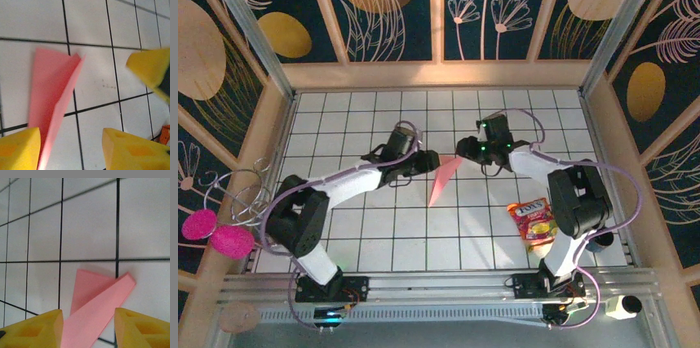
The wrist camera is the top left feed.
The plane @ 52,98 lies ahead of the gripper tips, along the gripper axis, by 0.094 metres.
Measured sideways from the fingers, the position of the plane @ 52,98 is 0.023 metres to the left.
